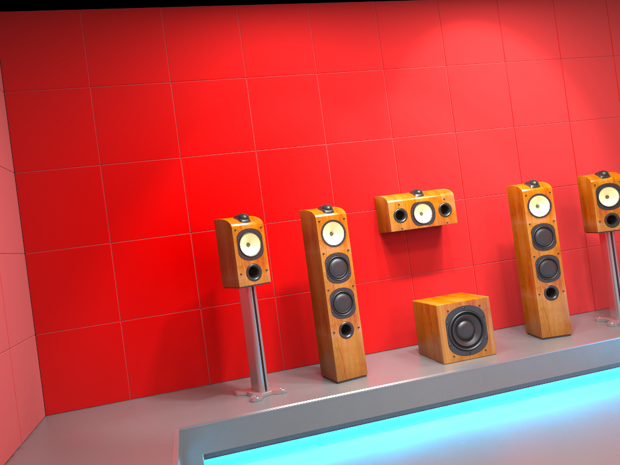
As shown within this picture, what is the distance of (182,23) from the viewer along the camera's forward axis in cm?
356

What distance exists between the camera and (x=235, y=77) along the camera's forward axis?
3.63m

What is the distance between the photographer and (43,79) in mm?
3348

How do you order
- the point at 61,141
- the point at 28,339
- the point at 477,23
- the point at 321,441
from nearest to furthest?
the point at 321,441, the point at 28,339, the point at 61,141, the point at 477,23

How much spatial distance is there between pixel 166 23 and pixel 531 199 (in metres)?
2.66

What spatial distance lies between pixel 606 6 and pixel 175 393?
4.43 m

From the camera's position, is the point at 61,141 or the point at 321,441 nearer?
the point at 321,441

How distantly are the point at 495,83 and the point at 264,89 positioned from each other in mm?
1778

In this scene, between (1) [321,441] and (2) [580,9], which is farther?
(2) [580,9]

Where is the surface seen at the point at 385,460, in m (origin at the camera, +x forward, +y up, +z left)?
(2.60, -1.10, -0.37)

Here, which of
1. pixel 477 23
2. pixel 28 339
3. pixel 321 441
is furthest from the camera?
pixel 477 23

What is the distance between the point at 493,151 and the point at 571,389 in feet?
5.83

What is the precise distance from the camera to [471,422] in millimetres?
2933

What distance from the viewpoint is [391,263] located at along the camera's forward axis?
384cm

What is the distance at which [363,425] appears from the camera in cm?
311

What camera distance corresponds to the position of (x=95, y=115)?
11.2 feet

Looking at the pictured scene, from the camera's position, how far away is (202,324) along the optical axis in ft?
11.5

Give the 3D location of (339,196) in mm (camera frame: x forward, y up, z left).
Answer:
(3767, 253, -210)

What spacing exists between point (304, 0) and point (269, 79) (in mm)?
631

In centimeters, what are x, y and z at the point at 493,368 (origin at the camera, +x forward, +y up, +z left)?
(312, -79, -106)

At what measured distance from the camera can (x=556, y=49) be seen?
423 centimetres

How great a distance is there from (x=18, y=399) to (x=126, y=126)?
1.72 m

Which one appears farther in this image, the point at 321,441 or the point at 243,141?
the point at 243,141
